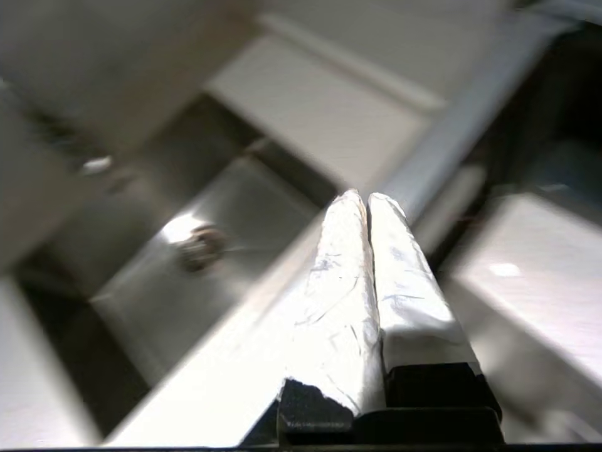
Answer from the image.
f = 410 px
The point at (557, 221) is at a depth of 0.481 m.
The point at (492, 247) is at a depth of 0.499 m.
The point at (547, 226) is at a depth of 0.483 m.
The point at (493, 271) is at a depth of 0.489 m.
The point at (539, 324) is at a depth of 0.449 m.
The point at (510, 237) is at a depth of 0.496 m.
